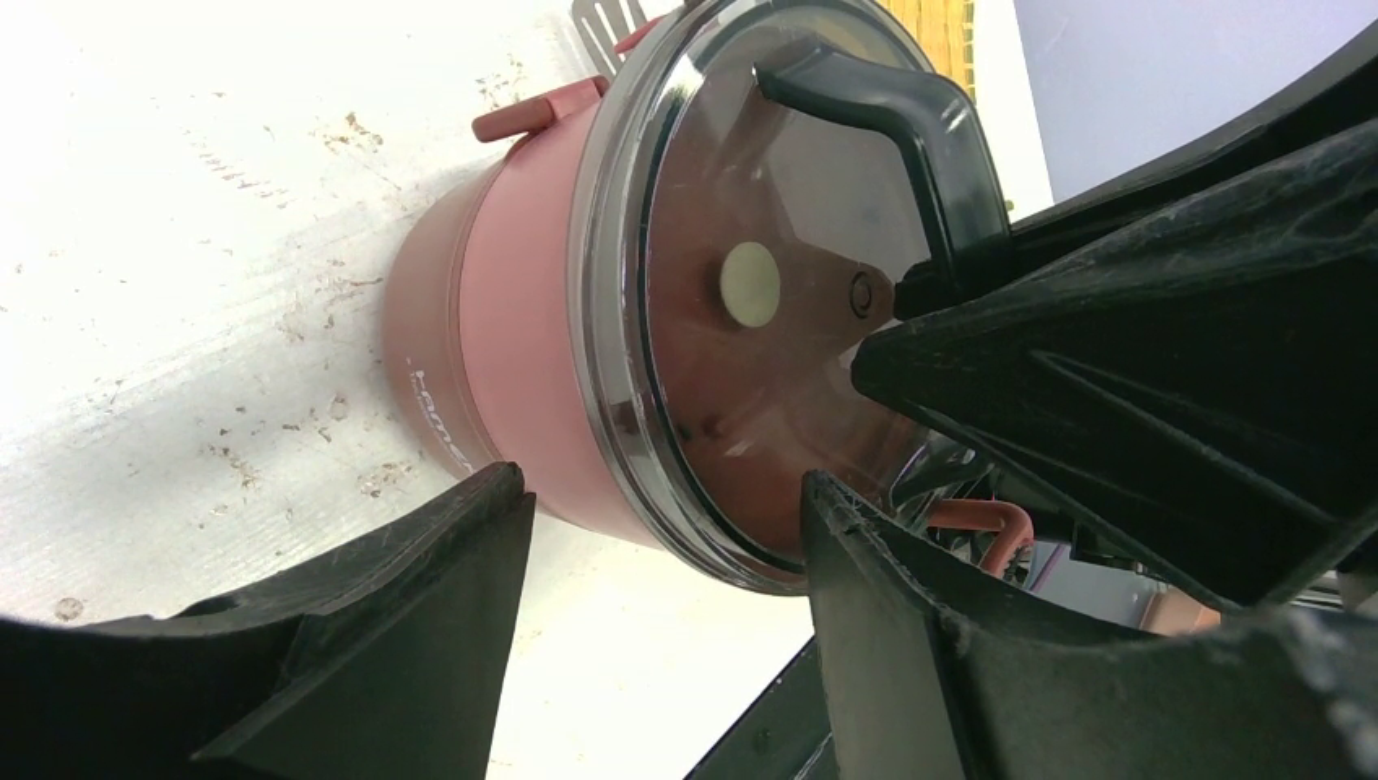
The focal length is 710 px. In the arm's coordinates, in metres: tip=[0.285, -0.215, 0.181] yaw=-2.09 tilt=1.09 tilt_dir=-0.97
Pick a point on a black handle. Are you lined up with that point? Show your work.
Black handle: pixel (905, 104)
Going straight down, the gripper lands at: (661, 478)
Error right in the image: about 0.026 m
Error up in the image: about 0.074 m
Image right, in the arm's axes = (cos(yaw), sin(yaw)) = (cos(-2.09), sin(-2.09)) = (-0.496, -0.868)
Image up, in the arm's axes = (-sin(yaw), cos(yaw)) = (0.868, -0.496)
Move = error right * image right + error up * image up = 0.026 * (-0.496, -0.868) + 0.074 * (0.868, -0.496) = (0.051, -0.059) m
New position = tip + move = (0.285, -0.215) + (0.051, -0.059) = (0.336, -0.274) m
Length of the move = sqrt(0.051^2 + (-0.059)^2) = 0.078 m
Lined up (within 0.02 m)? 0.078 >= 0.02, so no
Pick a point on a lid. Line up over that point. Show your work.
Lid: pixel (748, 231)
Going straight down, the gripper lands at: (661, 478)
Error right in the image: about 0.016 m
Error up in the image: about 0.053 m
Image right, in the arm's axes = (cos(yaw), sin(yaw)) = (cos(-2.09), sin(-2.09)) = (-0.496, -0.868)
Image up, in the arm's axes = (-sin(yaw), cos(yaw)) = (0.868, -0.496)
Move = error right * image right + error up * image up = 0.016 * (-0.496, -0.868) + 0.053 * (0.868, -0.496) = (0.038, -0.040) m
New position = tip + move = (0.285, -0.215) + (0.038, -0.040) = (0.323, -0.255) m
Length of the move = sqrt(0.038^2 + (-0.040)^2) = 0.055 m
Lined up before moving (within 0.02 m)? 0.055 >= 0.02, so no
